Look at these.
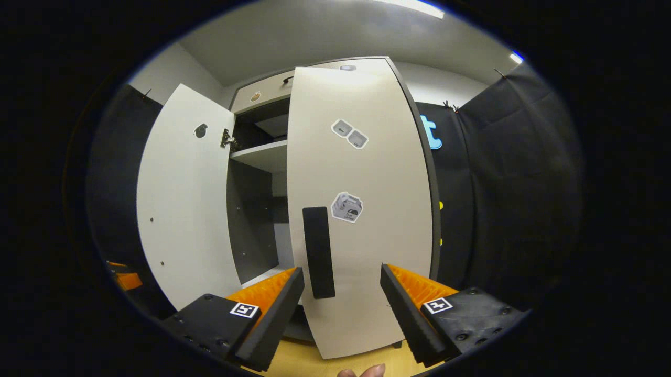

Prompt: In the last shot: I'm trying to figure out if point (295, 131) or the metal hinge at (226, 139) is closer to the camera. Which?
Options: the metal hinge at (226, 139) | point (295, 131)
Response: point (295, 131)

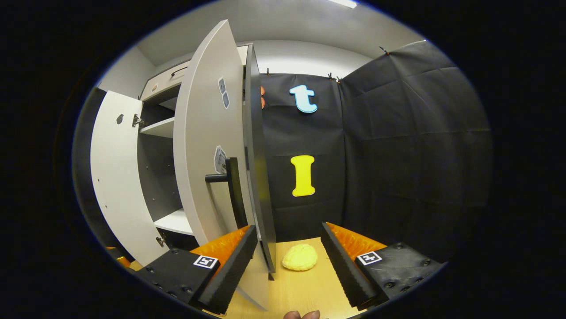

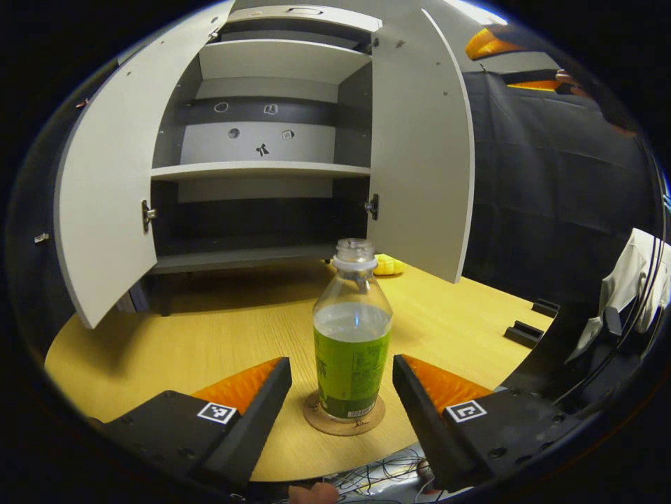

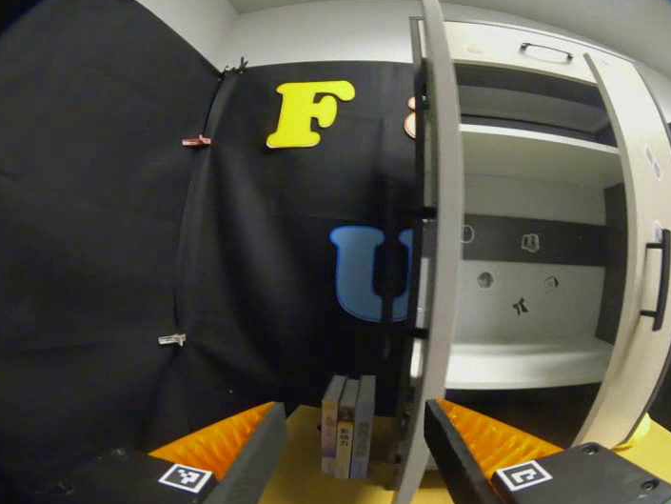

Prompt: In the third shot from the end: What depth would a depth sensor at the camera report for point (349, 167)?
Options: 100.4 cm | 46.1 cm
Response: 100.4 cm

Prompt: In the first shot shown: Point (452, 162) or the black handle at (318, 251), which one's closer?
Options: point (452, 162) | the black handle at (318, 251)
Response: the black handle at (318, 251)

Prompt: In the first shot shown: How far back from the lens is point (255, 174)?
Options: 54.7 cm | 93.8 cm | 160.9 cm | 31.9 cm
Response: 54.7 cm

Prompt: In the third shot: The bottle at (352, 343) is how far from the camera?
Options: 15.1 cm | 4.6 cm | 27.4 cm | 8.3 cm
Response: 15.1 cm

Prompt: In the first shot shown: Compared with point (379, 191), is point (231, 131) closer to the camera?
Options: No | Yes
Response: No

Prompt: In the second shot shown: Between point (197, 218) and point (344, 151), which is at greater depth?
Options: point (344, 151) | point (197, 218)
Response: point (344, 151)

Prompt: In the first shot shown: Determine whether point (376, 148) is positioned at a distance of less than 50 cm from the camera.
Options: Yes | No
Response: Yes

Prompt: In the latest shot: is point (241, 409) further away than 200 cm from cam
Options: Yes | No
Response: No

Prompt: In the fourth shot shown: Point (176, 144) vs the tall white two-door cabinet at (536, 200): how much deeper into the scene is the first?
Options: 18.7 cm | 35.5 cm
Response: 18.7 cm

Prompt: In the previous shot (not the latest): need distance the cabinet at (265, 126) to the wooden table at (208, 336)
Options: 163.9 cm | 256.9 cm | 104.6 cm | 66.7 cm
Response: 66.7 cm

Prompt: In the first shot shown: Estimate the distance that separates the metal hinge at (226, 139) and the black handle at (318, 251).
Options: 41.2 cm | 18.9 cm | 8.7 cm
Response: 41.2 cm

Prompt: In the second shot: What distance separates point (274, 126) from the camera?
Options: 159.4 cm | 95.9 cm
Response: 95.9 cm

